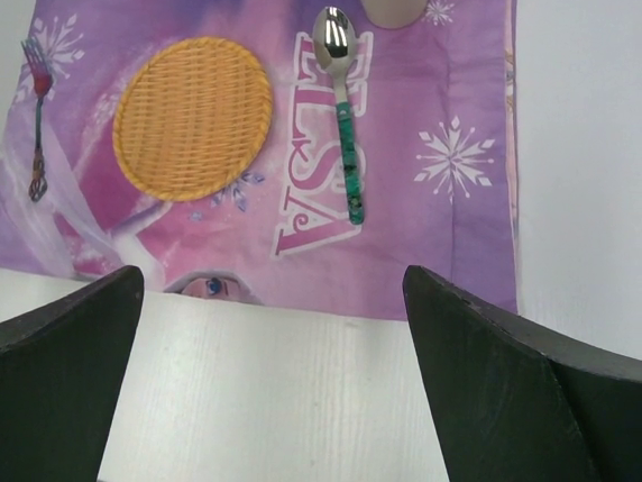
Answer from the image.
How wide does the woven plate at (x=191, y=123) measure?
Options: 33.6 cm | 17.6 cm | 64.2 cm
Answer:
17.6 cm
Can you see whether the woven plate at (x=191, y=123) or the cloth at (x=429, y=83) is farther from the camera?
Options: the woven plate | the cloth
Answer:
the woven plate
From the camera, how far is the spoon at (x=333, y=33)?
Options: 60.9 cm | 42.0 cm
Answer:
42.0 cm
